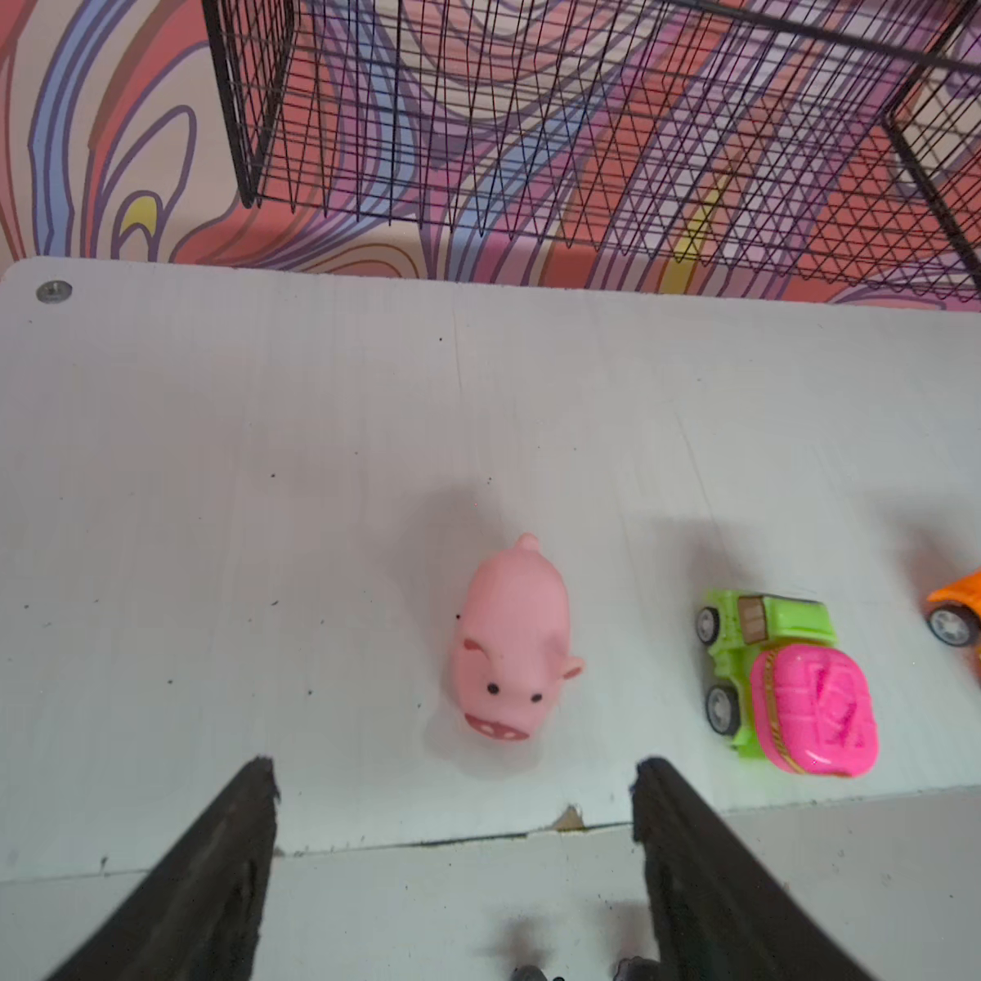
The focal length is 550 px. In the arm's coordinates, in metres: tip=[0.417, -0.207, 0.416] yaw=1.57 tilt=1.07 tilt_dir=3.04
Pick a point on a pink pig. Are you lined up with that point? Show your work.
Pink pig: at (511, 645)
Where the gripper would land if lowered vertically: (416, 818)
Offset right in the image ≈ 0.019 m
Offset up in the image ≈ 0.034 m
Image right, in the arm's axes = (cos(yaw), sin(yaw)) = (cos(1.57), sin(1.57)) = (0.001, 1.000)
Image up, in the arm's axes = (-sin(yaw), cos(yaw)) = (-1.000, 0.001)
Move = offset right * image right + offset up * image up = 0.019 * (0.001, 1.000) + 0.034 * (-1.000, 0.001) = (-0.034, 0.019) m
Goal = tip + move = (0.417, -0.207) + (-0.034, 0.019) = (0.383, -0.188) m
Length of the move = sqrt((-0.034)^2 + 0.019^2) = 0.039 m
Lined up (within 0.02 m)? 0.039 >= 0.02, so no
